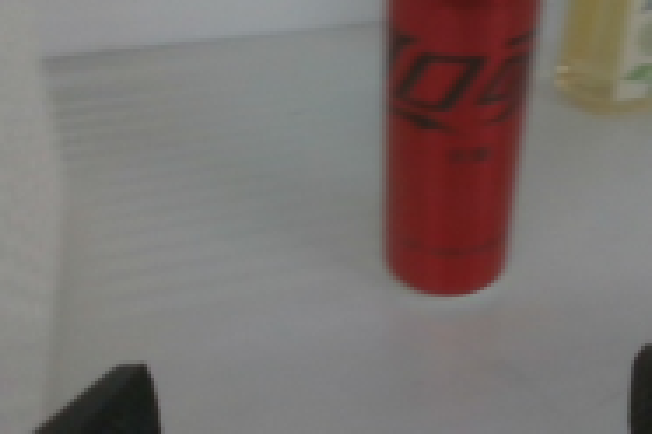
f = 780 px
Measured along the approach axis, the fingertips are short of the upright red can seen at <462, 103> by 167 mm.
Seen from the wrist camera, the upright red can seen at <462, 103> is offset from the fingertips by 27 mm to the right.
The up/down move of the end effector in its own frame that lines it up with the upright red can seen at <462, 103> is 11 mm up.
